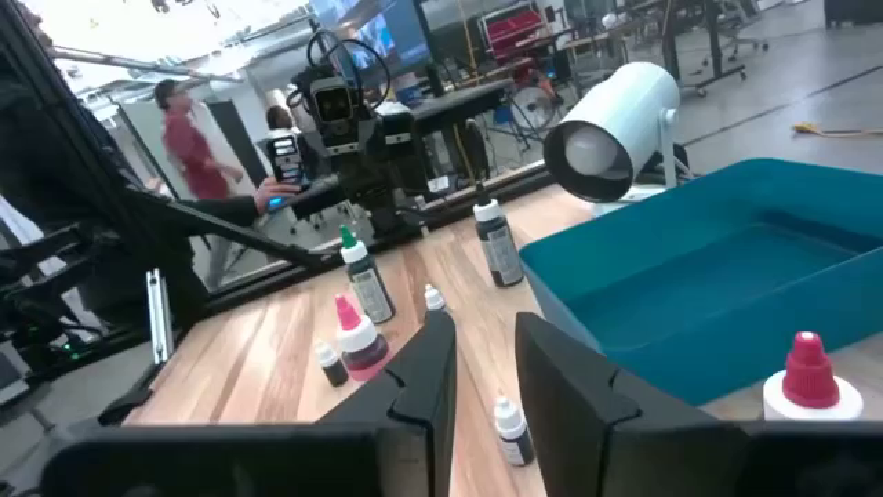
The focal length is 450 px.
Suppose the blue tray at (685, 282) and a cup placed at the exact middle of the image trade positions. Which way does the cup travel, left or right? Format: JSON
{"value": "right"}
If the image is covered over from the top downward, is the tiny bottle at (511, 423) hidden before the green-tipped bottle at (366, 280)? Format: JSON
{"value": "no"}
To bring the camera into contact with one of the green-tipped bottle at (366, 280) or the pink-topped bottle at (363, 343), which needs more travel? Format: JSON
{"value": "the green-tipped bottle"}
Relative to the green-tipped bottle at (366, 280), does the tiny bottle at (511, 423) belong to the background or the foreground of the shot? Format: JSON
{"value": "the foreground"}
